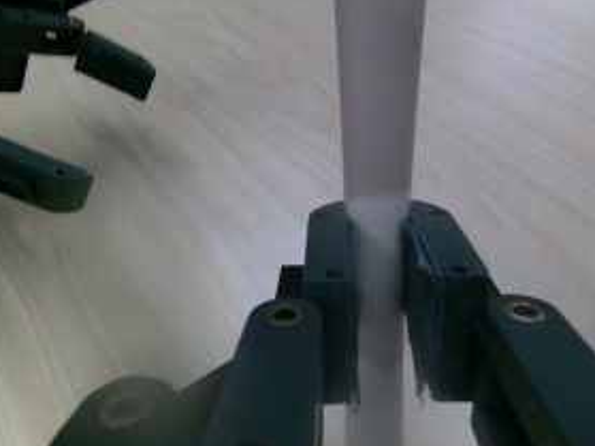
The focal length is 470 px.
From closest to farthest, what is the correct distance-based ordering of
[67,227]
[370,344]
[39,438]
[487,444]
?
[487,444]
[370,344]
[39,438]
[67,227]

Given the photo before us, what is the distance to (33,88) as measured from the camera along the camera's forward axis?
1.195 feet

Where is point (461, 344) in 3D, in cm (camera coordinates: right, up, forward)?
(2.7, -2.0, 7.5)

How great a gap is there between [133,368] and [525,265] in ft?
0.597

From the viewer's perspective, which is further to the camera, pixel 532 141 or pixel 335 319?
pixel 532 141

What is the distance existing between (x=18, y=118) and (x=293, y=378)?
363 mm

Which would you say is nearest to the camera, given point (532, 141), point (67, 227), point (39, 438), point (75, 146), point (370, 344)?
point (370, 344)

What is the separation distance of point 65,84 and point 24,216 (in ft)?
0.412

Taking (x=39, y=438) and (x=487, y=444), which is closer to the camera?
(x=487, y=444)

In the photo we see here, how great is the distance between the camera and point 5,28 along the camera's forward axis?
23.0cm

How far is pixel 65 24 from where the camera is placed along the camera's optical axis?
0.245 metres

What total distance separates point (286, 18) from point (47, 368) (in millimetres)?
281

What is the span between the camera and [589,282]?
192 mm

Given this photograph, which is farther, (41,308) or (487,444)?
(41,308)

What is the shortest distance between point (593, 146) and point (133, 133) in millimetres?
275

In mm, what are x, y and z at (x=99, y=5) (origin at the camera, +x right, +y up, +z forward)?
(-176, 194, 422)

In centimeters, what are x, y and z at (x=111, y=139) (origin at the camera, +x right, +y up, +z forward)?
(-12.0, 5.4, 31.0)

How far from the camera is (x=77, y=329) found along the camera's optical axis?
231 millimetres

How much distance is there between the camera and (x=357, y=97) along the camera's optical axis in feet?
0.266

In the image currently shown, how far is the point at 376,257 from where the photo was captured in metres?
0.092

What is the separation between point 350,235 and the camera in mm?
91

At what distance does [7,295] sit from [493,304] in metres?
0.256

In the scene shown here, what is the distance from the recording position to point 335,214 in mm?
97
